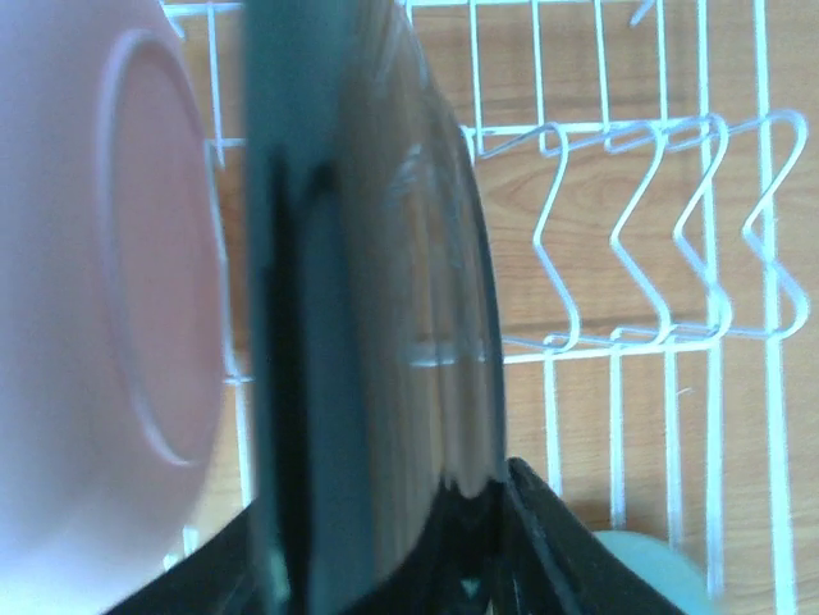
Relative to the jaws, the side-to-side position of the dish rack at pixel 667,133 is 13.0 cm right.
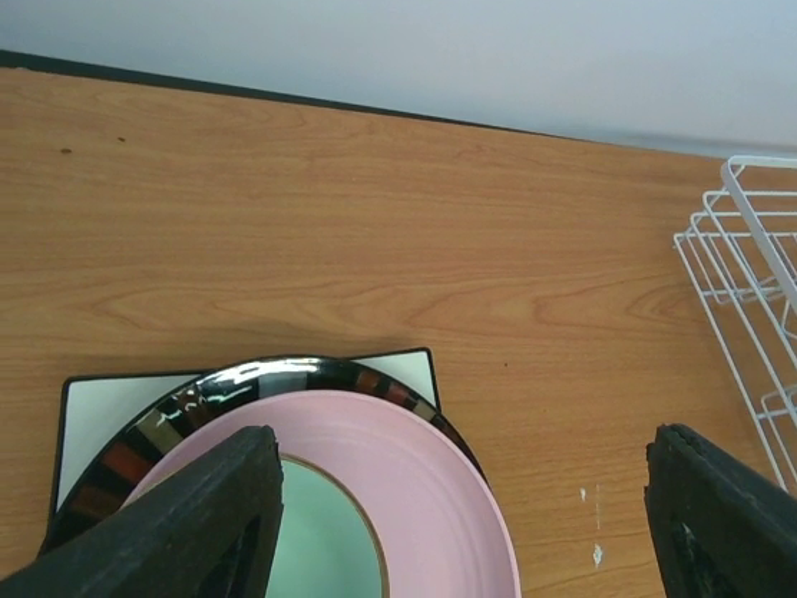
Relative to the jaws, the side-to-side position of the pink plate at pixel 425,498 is 1.9 cm left.
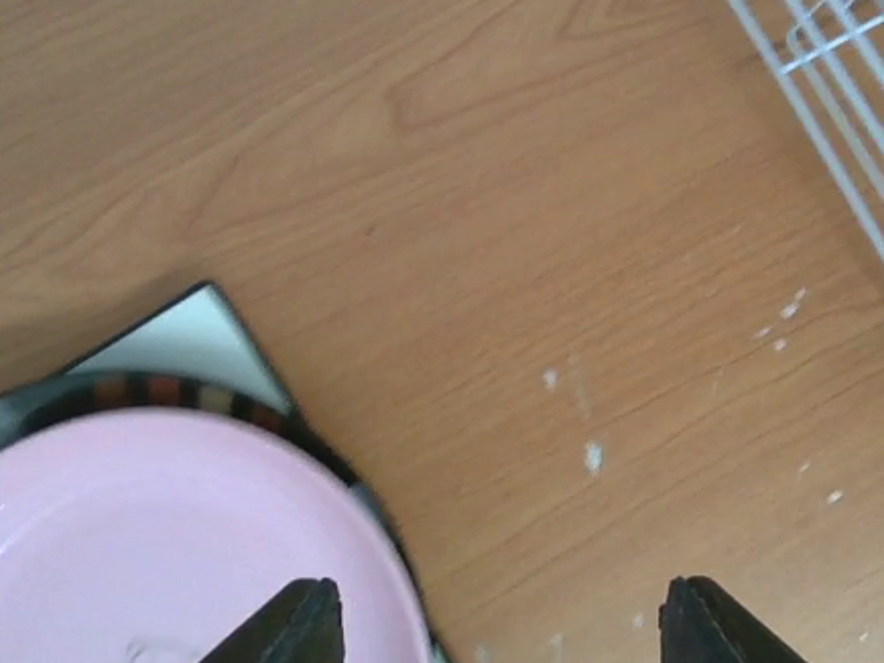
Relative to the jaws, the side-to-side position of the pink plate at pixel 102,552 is 14.2 cm left.
